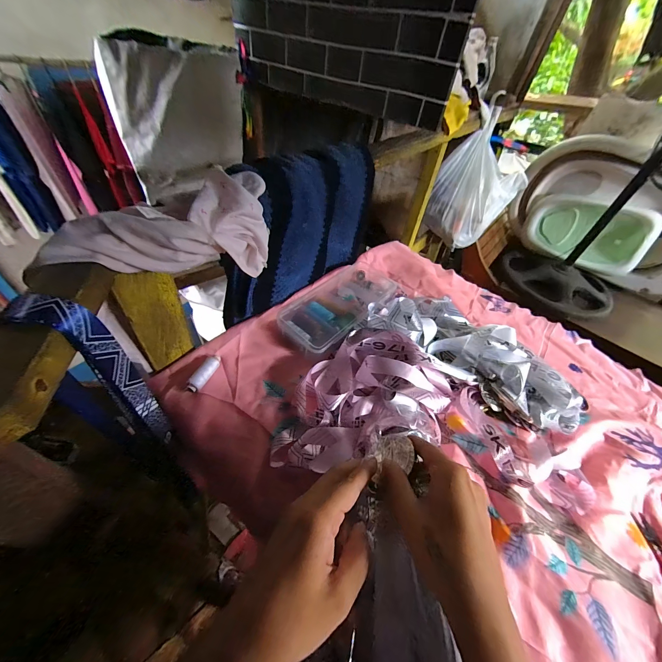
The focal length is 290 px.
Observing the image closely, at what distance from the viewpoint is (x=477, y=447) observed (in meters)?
0.428

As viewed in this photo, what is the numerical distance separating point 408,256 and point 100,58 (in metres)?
0.913

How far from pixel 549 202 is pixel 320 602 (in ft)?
5.783

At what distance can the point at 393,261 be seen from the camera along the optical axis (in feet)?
2.317

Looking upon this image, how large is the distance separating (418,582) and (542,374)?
1.383 feet

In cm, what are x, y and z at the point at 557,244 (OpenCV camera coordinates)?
(106.8, -40.8, 136.2)

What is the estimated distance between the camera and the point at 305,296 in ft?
1.771

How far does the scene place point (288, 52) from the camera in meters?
0.846

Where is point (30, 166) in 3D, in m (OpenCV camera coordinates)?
(-1.448, -0.792, 1.393)

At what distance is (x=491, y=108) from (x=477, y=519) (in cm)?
128.4

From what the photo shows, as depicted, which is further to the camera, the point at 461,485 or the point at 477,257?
the point at 477,257

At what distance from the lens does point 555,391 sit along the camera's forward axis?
18.12 inches

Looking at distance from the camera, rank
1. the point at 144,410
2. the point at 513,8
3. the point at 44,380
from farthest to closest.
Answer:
the point at 513,8 → the point at 144,410 → the point at 44,380

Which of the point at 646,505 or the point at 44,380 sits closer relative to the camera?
the point at 44,380

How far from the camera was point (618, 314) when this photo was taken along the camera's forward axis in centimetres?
143.8

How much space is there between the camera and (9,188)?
1351mm

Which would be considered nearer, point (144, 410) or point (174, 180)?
point (144, 410)

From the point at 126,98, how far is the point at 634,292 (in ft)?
6.967

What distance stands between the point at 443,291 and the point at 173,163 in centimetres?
98.3

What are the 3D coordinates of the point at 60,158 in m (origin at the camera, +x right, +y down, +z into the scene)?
(-1.425, -0.912, 1.522)

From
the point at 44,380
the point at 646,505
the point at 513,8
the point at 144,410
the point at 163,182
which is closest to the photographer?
the point at 44,380

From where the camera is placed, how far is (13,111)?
1297mm

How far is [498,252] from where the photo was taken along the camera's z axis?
4.693 feet
